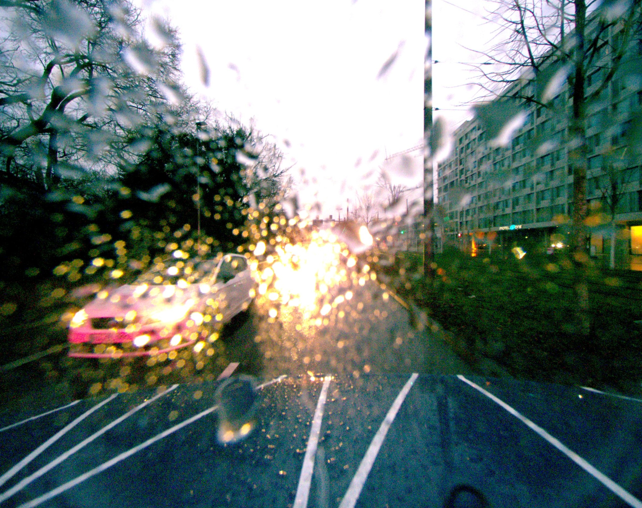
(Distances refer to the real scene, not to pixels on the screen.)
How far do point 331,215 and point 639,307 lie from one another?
53755 mm

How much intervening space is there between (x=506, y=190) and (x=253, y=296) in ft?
199

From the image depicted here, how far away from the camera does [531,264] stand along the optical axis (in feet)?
56.3

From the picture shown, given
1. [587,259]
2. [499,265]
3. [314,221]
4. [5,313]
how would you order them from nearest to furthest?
[5,313] < [499,265] < [587,259] < [314,221]

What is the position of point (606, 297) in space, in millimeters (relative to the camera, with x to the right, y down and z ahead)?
(7861, 1179, 6805)

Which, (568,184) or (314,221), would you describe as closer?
(568,184)

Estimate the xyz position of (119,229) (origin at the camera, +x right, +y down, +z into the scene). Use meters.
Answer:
(-8.87, -1.08, 11.52)

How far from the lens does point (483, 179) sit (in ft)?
188

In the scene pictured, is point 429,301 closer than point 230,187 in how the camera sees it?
Yes

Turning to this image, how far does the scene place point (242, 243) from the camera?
24.4m

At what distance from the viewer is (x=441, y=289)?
8182 mm

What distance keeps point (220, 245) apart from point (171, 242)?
5.16 meters

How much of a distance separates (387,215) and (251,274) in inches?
348

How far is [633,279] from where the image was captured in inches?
392

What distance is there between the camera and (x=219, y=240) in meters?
19.2

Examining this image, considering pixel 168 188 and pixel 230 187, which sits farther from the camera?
pixel 230 187

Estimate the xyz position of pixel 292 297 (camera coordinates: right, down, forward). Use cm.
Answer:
(-92, 140, 835)

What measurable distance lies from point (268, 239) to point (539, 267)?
27.5 metres

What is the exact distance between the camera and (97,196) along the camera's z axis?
17.6 m

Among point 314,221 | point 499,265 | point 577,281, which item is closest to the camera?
point 577,281

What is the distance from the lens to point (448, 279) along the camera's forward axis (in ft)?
35.6

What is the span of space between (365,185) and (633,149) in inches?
1296

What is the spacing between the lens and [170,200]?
45.3 ft
